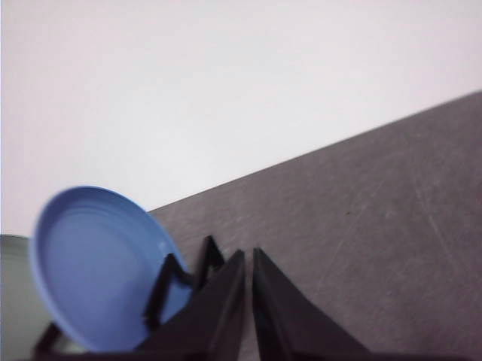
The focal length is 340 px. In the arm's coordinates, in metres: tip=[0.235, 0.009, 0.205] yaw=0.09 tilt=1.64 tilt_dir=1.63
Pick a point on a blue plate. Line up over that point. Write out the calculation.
Blue plate: at (101, 264)
Going straight down, the gripper lands: below the picture
Gap right in the picture ≈ -0.193 m
Gap up in the picture ≈ 0.210 m
Picture right, in the arm's axes = (cos(yaw), sin(yaw)) = (cos(0.09), sin(0.09)) = (0.996, 0.090)
Picture up, in the arm's axes = (-sin(yaw), cos(yaw)) = (-0.090, 0.996)
Move = gap right * picture right + gap up * picture up = -0.193 * (0.996, 0.090) + 0.210 * (-0.090, 0.996) = (-0.211, 0.192) m
New position = tip + move = (0.235, 0.009) + (-0.211, 0.192) = (0.024, 0.201) m
Distance to move = sqrt((-0.211)^2 + 0.192^2) = 0.285 m
Lined up before the move (within 0.02 m)? 0.285 >= 0.02, so no
